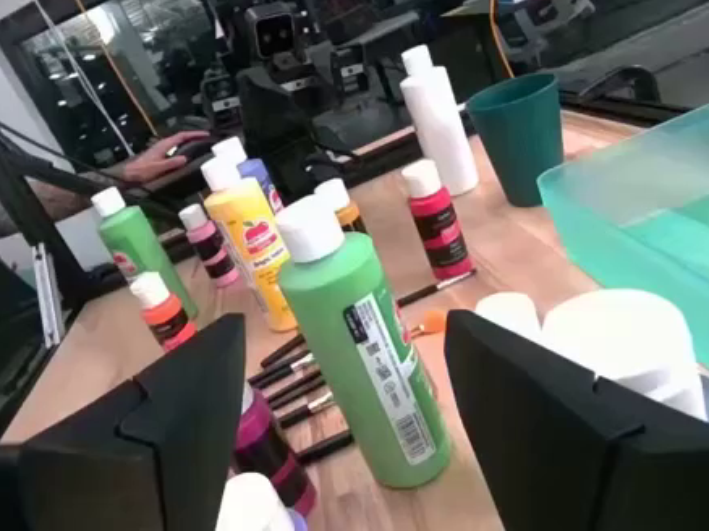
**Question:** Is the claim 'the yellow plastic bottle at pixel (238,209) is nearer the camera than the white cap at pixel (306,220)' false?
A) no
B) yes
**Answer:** B) yes

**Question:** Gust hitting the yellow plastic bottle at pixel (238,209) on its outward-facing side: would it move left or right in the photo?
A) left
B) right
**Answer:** B) right

